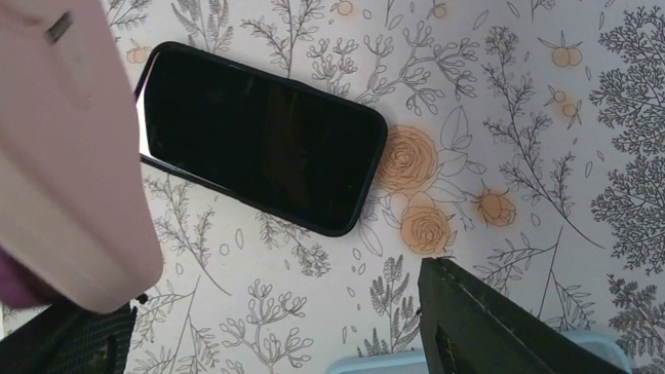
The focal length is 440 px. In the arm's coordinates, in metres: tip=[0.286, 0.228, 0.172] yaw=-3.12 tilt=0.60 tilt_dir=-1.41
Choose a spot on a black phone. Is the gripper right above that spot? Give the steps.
Black phone: at (252, 135)
Spot straight below the gripper: (312, 234)
Error right in the picture ~ -0.033 m
Error up in the picture ~ 0.057 m
Picture right, in the arm's axes = (cos(yaw), sin(yaw)) = (cos(-3.12), sin(-3.12)) = (-1.000, -0.022)
Picture up, in the arm's axes = (-sin(yaw), cos(yaw)) = (0.022, -1.000)
Move = error right * picture right + error up * picture up = -0.033 * (-1.000, -0.022) + 0.057 * (0.022, -1.000) = (0.034, -0.056) m
Goal = tip + move = (0.286, 0.228) + (0.034, -0.056) = (0.320, 0.172) m
Distance to move = sqrt(0.034**2 + (-0.056)**2) = 0.066 m
Lined up (within 0.02 m)? 0.066 >= 0.02, so no
